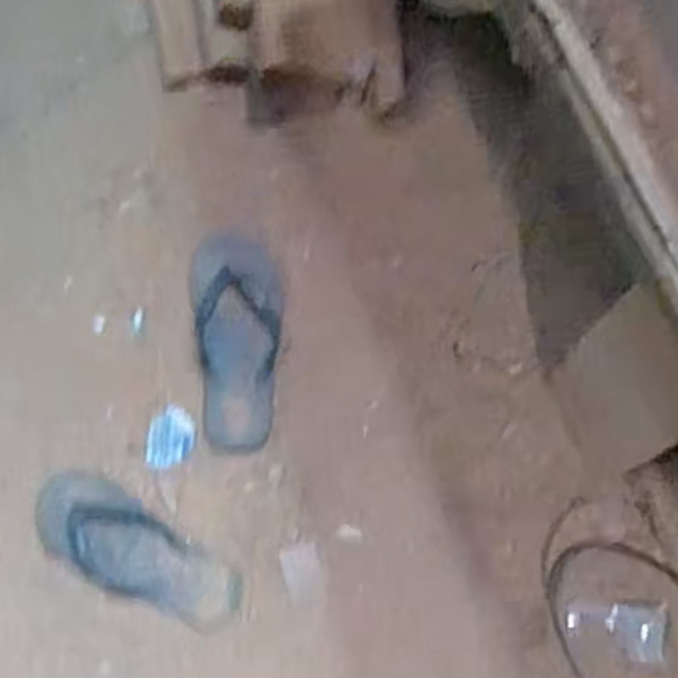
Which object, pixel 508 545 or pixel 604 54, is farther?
pixel 508 545

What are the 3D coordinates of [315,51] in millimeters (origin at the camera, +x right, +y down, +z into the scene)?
(-31, -348, 1191)

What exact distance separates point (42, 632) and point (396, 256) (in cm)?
65.6

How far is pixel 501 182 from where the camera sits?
3.895 feet

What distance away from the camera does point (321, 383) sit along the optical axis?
1.170m

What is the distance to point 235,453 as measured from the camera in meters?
1.144

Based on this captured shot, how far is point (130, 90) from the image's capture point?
126.9cm

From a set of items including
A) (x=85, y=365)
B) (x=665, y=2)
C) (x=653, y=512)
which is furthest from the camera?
(x=85, y=365)

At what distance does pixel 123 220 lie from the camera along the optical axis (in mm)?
1230

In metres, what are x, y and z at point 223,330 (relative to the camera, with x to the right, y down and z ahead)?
(-0.144, -0.008, 1.144)

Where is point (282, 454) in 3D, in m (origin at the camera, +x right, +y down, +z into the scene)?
(-0.071, 0.147, 1.151)

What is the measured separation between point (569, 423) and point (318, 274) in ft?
1.190

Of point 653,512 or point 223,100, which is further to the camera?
point 223,100

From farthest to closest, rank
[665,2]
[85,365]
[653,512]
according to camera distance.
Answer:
1. [85,365]
2. [653,512]
3. [665,2]

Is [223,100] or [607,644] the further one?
[223,100]

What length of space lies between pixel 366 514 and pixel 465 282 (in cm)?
31.4

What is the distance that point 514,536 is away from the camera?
111.3 centimetres

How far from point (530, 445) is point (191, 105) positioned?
24.58 inches

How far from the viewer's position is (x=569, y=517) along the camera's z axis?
110.0 centimetres

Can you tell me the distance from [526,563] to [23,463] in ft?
2.147

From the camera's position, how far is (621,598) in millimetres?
1070

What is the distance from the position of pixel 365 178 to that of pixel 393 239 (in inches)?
3.43

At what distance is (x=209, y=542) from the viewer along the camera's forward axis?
111.3 centimetres
